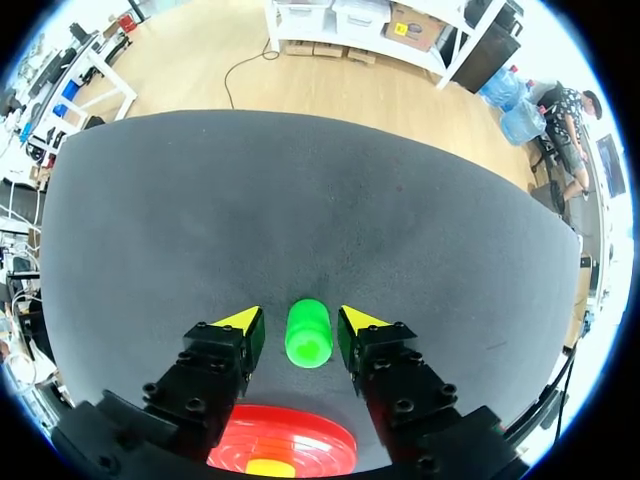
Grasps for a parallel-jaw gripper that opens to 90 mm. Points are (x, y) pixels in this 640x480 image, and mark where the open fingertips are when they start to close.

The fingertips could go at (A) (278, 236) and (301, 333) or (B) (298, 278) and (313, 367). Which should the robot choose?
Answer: B

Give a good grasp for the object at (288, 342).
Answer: [[270, 325], [345, 324]]

